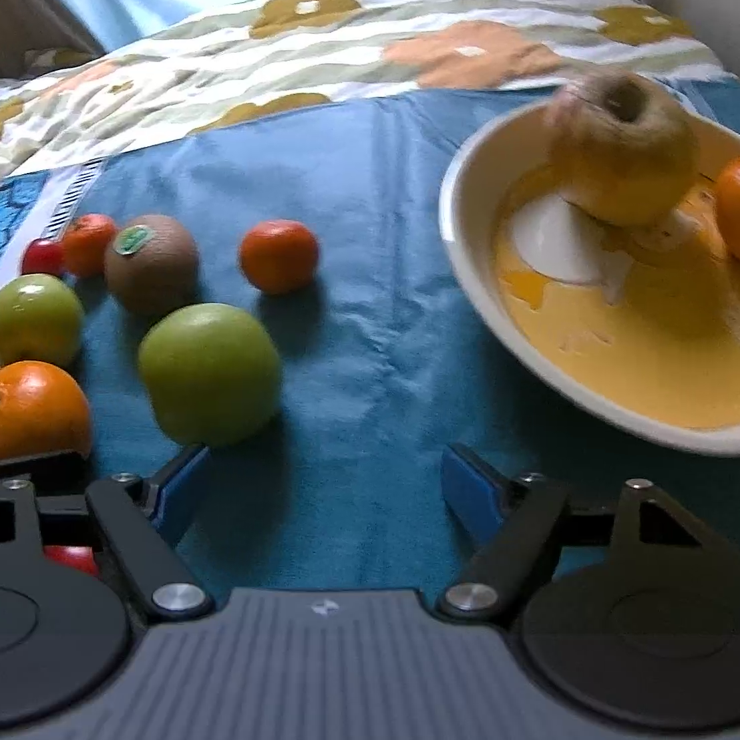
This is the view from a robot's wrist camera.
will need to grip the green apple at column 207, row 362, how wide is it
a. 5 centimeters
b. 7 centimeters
a
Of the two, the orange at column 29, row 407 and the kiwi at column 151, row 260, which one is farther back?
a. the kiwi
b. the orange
a
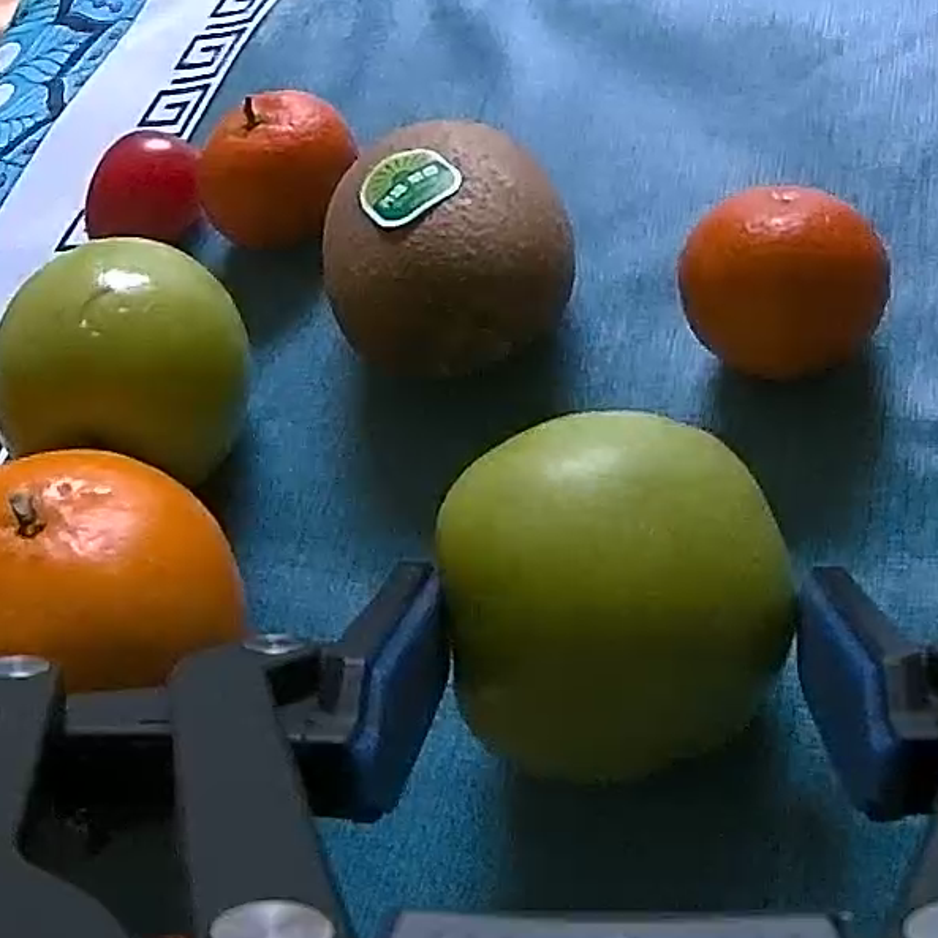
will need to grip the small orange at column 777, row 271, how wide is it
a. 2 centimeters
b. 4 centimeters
b
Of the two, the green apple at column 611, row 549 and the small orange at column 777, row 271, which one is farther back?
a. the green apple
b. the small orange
b
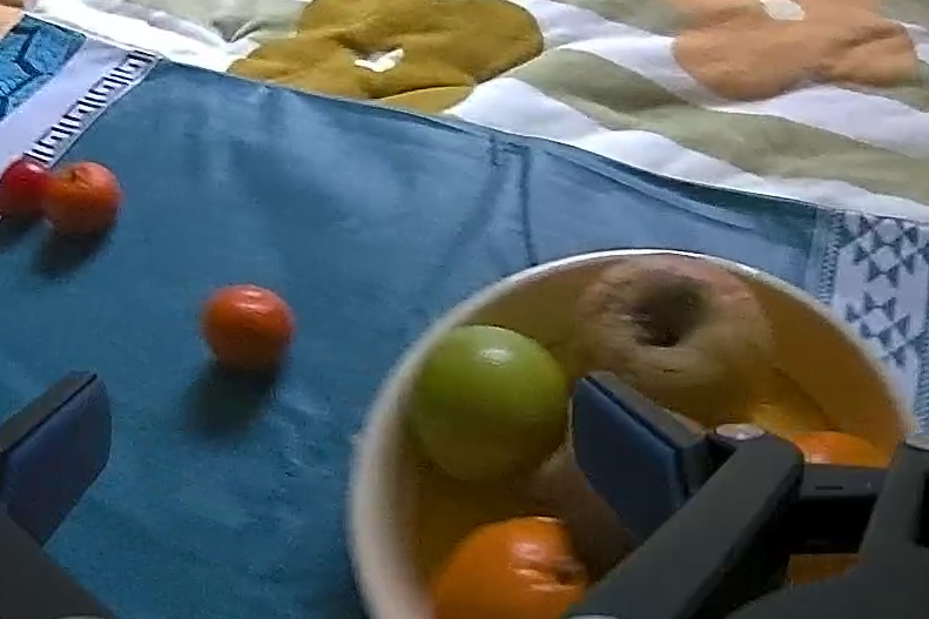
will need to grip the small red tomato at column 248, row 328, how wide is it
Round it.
4 centimeters
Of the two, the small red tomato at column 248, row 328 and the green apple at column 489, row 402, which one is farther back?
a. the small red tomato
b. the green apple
a
